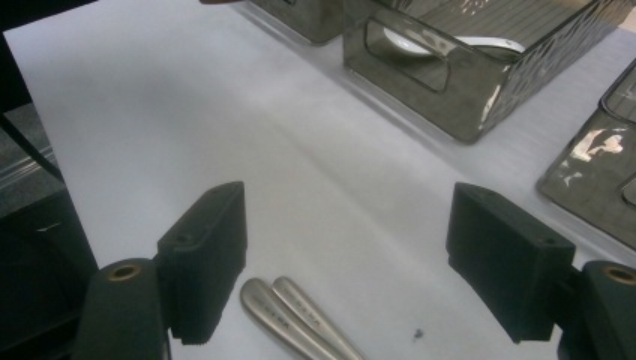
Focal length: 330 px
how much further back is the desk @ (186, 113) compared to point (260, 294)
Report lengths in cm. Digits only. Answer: 10.3
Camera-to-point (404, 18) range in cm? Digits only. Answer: 22.7
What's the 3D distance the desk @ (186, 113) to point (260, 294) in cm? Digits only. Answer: 18.6
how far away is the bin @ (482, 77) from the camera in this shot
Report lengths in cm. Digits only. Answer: 20.6
